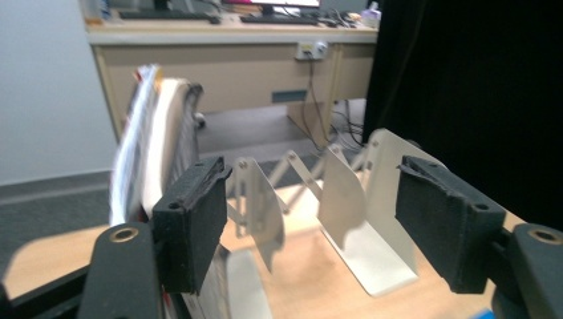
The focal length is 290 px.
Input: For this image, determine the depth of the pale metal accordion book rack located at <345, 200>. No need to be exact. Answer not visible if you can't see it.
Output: approximately 0.4 m
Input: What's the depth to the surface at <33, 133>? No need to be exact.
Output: approximately 1.3 m
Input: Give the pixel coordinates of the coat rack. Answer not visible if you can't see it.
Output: not visible
